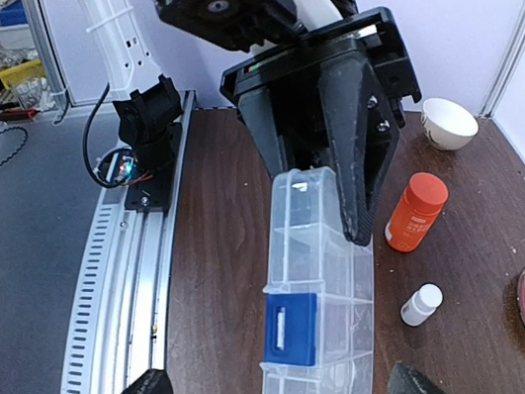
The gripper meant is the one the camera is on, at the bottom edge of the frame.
(1) Which way should you move, and how far in each direction, so you point directly at the blue latch in metres? Round it. Answer in a sentence.
Solution: That's 0.00 m to the right and 0.01 m up.
(2) In the direction the fingers point, how far is the small white bottle at x=426, y=299 ahead of the jaws in metres? Round it. Tell me briefly.
Solution: Roughly 0.21 m ahead of the tips.
(3) what is distance of the blue latch to the camera
I need it in metres. Round it. Answer in a sentence.
Solution: The camera is 0.11 m from the blue latch.
(4) Is the organizer at x=316, y=366 leftward or rightward of the gripper? Tell me briefly.
Solution: Going by the photo, right.
(5) how far ahead of the gripper tips is the orange bottle at x=424, y=196 along its axis
I need it in metres. Round it. Tell me briefly.
Solution: 0.28 m more.
(6) Which way should I jog the tool to line it up with the orange bottle at x=424, y=196, left or right? Answer in a sentence.
Solution: I'd say right.
